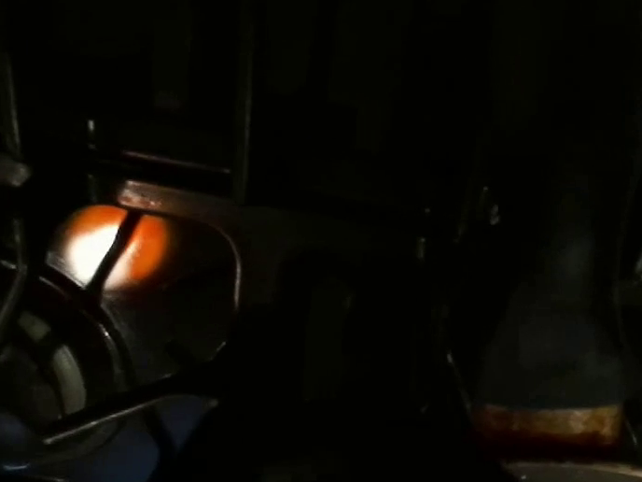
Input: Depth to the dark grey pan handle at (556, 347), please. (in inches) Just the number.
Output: 5.9
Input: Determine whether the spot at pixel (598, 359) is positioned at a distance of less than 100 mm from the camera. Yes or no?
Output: no
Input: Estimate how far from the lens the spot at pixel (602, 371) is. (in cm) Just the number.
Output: 15.3
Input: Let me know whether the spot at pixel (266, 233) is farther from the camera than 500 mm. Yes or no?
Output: no
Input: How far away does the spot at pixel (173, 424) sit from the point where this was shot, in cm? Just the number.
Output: 30.8
